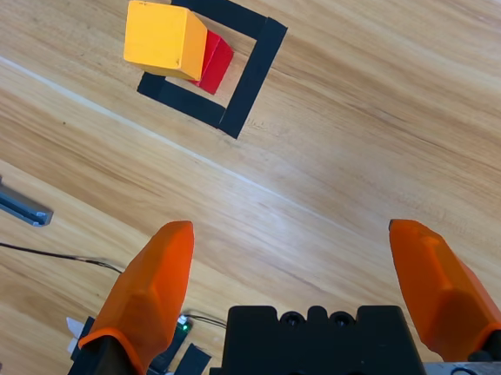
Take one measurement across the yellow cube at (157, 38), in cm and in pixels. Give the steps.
Physical size ≈ 5.2 cm
Edge pixels: (125, 34), (204, 45)
Size in the image = √((204 - 125)² + (45 - 34)²) = 80 px
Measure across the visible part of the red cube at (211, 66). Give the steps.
Physical size ≈ 4.0 cm
Edge pixels: (204, 89), (221, 38)
Size in the image = √((221 - 204)² + (89 - 38)²) = 54 px
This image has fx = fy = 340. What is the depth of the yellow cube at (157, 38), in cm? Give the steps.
Depth = focal length · physical size / size in the image = 340 · 5.2 / 80 = 22.1 cm
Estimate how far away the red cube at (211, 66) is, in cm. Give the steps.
Depth = focal length · physical size / size in the image = 340 · 4.0 / 54 = 25.2 cm
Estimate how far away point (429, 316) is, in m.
0.11
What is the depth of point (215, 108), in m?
0.30
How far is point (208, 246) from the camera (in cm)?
32.1
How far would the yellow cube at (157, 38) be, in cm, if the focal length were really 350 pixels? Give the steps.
Depth = focal length · physical size / size in the image = 350 · 5.2 / 80 = 22.8 cm
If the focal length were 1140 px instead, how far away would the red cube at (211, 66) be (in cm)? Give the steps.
Depth = focal length · physical size / size in the image = 1140 · 4.0 / 54 = 84.4 cm
